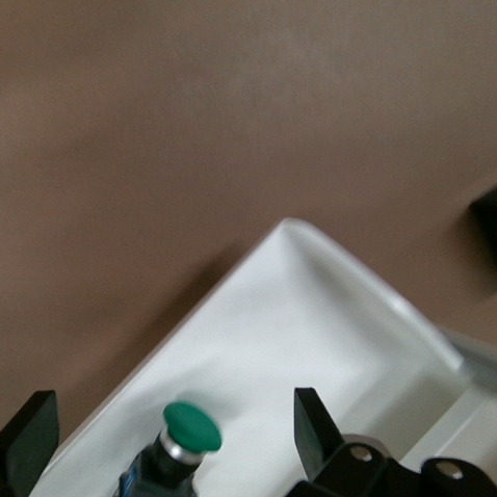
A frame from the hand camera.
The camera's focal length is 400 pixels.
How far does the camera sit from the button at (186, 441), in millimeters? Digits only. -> 219
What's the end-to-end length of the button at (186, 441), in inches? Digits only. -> 1.5
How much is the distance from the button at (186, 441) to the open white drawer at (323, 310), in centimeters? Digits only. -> 11.6
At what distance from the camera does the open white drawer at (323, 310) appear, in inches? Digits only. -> 10.2
